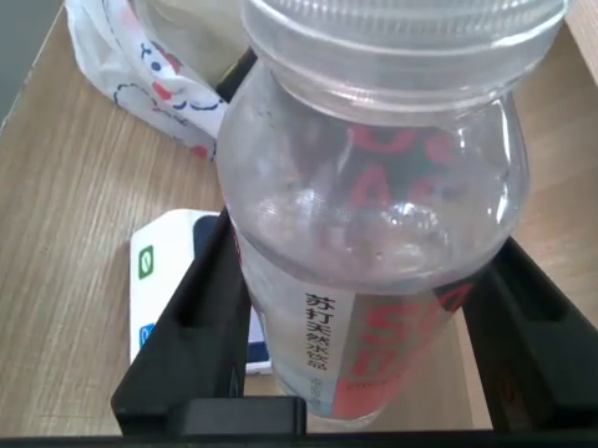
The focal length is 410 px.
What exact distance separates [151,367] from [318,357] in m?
0.043

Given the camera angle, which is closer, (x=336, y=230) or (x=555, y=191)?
(x=336, y=230)

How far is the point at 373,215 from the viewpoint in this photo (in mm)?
70

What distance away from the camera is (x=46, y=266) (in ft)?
0.756

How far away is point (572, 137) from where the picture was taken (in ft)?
1.172

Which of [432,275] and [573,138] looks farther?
[573,138]

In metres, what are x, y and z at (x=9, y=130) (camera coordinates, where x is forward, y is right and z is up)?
(0.243, -0.169, 0.055)

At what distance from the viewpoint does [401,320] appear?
0.084 m

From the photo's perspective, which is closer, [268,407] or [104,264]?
[268,407]

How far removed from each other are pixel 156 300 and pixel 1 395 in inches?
3.15

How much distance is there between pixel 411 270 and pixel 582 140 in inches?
14.12

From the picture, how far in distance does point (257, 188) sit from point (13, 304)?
0.664 ft

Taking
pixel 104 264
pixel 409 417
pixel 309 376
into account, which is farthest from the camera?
pixel 409 417

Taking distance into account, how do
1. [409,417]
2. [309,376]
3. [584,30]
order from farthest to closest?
1. [409,417]
2. [584,30]
3. [309,376]

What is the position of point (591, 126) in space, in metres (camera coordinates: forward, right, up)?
(0.324, 0.241, 0.081)

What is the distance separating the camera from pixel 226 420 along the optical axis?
63mm

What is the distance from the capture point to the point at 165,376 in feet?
0.235

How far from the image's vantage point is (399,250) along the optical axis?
0.233 feet

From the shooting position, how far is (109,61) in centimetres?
28.0

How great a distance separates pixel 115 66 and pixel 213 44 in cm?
13.1

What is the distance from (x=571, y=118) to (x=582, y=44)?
0.068 metres

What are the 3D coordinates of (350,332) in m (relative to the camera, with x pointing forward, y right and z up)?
(0.088, 0.011, -0.024)

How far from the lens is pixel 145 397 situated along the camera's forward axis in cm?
6.9
